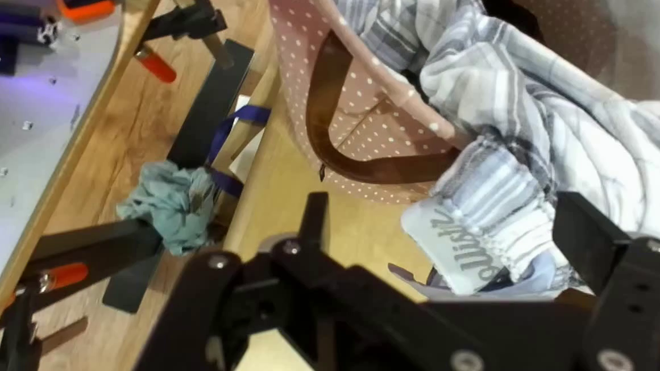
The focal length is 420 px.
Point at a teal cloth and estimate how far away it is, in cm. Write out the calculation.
Position in the image: (170, 201)
Edge pixels: (157, 231), (198, 168)
Size in pixels = sqrt((198 - 157)**2 + (231 - 168)**2) = 75 px
True size ~ 15.8 cm
Depth = focal length * true size / size in pixels = 420 * 15.8 / 75 = 88.5 cm
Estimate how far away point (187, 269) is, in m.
0.105
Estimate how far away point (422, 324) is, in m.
0.078
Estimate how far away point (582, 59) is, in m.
0.496
